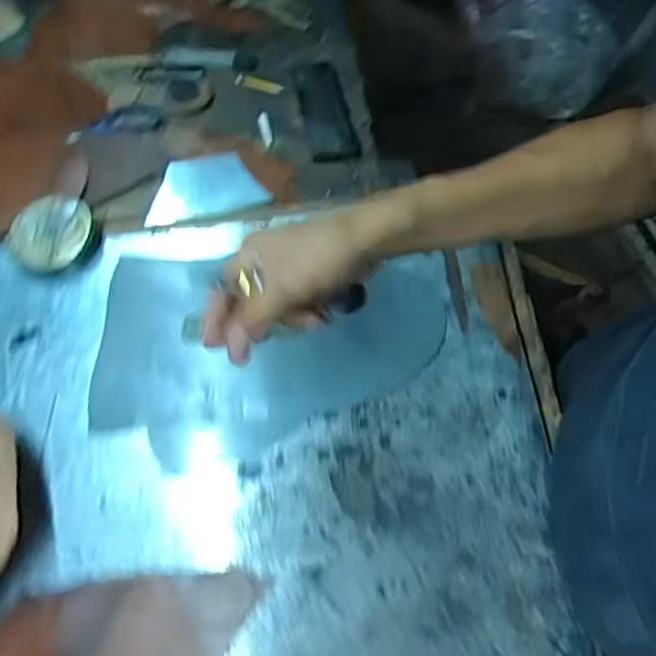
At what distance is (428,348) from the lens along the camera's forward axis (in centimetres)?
52.5

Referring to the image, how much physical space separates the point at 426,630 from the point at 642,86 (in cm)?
170.4

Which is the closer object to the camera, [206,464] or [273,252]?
[273,252]

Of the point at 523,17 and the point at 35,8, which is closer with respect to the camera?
the point at 35,8

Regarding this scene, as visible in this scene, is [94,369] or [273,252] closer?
[273,252]

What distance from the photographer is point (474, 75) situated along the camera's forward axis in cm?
167.6

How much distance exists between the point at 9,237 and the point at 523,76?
4.598 ft

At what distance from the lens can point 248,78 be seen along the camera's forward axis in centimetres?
67.9

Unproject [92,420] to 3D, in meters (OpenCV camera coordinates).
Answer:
(-0.197, 0.075, 0.519)

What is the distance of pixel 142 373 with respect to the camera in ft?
1.758

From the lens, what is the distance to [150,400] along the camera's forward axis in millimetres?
527

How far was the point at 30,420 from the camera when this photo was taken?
519mm

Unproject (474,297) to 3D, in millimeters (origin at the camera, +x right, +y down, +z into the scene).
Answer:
(139, -30, 543)

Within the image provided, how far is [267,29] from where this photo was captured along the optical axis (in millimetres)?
773

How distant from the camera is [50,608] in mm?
461

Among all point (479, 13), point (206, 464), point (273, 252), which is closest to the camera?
point (273, 252)

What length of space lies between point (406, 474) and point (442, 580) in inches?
3.17

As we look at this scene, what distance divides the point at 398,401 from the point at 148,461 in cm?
21.1

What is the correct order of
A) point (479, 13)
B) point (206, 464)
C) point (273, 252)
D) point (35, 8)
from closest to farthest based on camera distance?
1. point (273, 252)
2. point (206, 464)
3. point (35, 8)
4. point (479, 13)

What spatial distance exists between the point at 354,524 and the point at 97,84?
1.879ft

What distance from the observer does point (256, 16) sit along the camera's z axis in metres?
0.779

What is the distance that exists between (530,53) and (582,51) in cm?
13.9

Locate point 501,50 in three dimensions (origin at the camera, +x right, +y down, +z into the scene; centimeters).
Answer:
(50.7, -80.9, 159.5)
